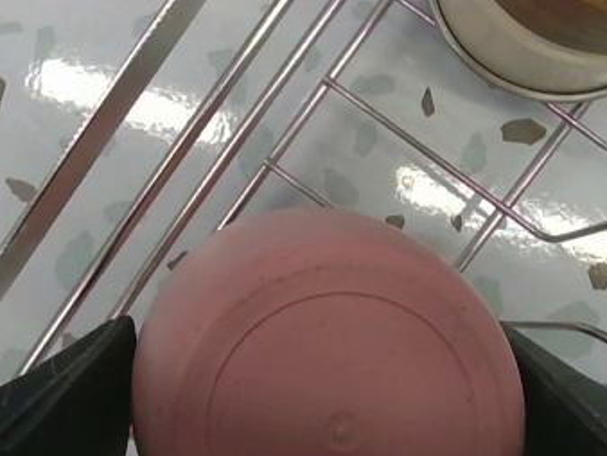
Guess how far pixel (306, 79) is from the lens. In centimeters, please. 22.9 centimeters
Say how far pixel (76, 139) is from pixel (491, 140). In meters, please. 0.135 meters
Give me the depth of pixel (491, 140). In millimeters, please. 225 millimeters
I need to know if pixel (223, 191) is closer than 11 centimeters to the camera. No
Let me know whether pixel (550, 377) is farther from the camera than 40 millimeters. Yes
